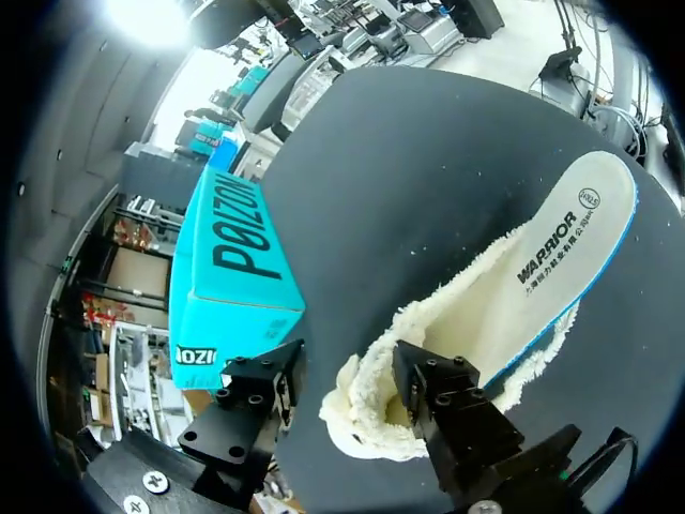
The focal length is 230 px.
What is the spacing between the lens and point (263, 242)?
1.146ft

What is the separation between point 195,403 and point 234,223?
152.1 centimetres

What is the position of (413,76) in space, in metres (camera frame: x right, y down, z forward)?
(0.107, -0.312, 0.269)

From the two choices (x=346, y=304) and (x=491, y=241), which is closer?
(x=491, y=241)

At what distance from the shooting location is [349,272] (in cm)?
26.7

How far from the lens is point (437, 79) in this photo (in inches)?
9.30

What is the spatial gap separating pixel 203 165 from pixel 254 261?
1.493 meters

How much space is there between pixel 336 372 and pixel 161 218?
390.6cm

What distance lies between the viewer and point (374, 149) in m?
0.286

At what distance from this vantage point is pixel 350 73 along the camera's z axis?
40.7 cm

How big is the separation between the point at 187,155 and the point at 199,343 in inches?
67.71

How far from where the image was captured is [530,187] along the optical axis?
0.480ft

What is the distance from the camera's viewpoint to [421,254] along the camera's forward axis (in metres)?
0.211

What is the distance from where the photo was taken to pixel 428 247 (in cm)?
20.7

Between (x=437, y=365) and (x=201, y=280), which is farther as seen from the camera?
(x=201, y=280)

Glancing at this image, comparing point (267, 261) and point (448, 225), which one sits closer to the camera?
point (448, 225)

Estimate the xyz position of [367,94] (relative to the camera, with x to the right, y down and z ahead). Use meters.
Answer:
(0.034, -0.312, 0.332)

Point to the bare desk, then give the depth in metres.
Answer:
[429,161], 0.224 metres

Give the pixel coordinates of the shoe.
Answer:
(503, 290)
